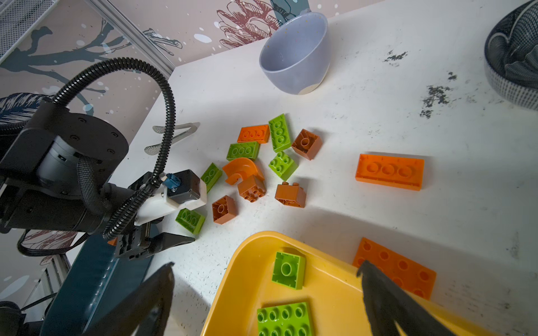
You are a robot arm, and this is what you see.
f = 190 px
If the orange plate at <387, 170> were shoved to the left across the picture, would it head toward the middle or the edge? the middle
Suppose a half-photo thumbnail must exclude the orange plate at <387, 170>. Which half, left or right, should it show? left
